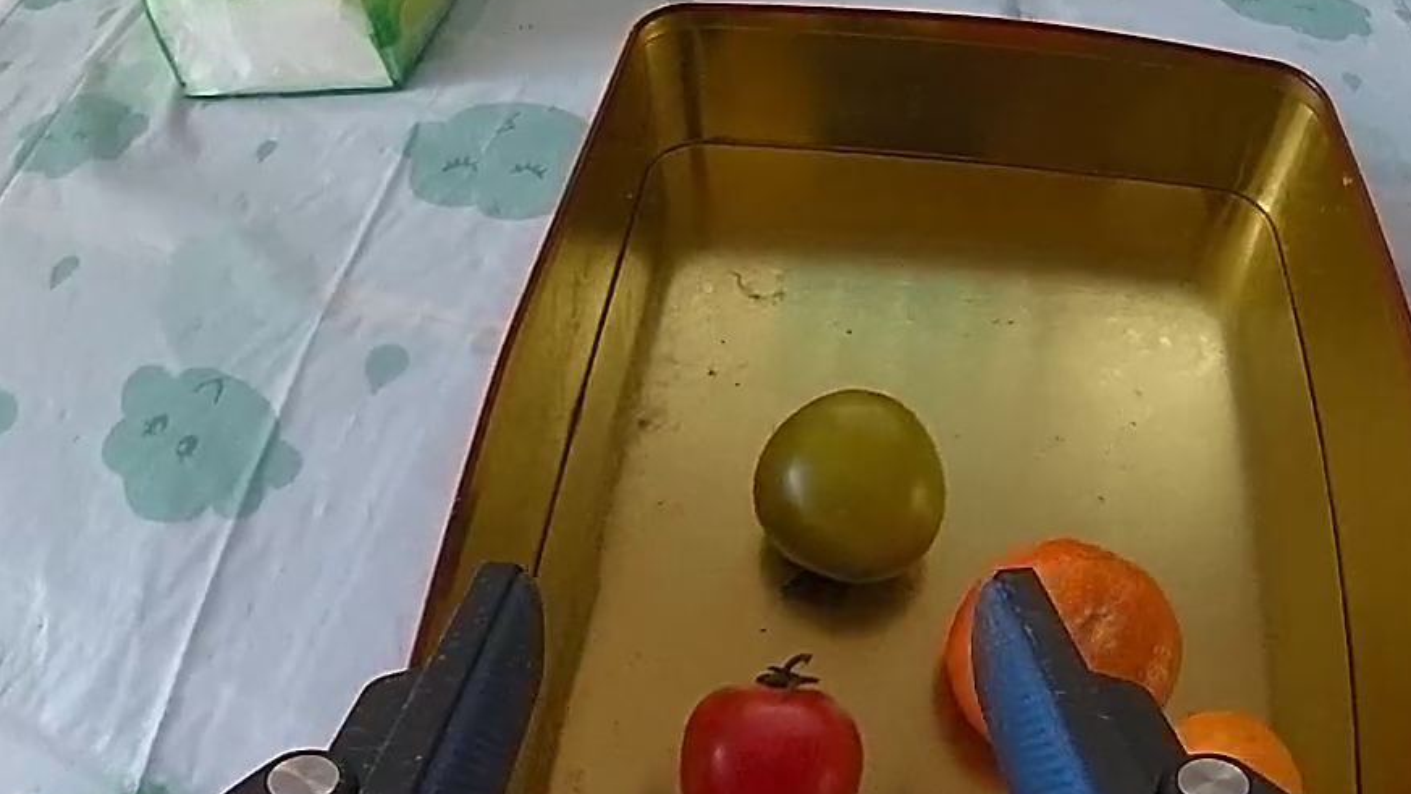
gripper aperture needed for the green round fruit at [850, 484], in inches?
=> 1.4 inches
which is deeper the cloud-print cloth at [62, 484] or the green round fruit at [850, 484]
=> Farther: the cloud-print cloth
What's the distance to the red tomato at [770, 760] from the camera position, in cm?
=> Its depth is about 15.3 centimetres.
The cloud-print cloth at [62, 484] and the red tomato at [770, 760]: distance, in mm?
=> About 202 millimetres.
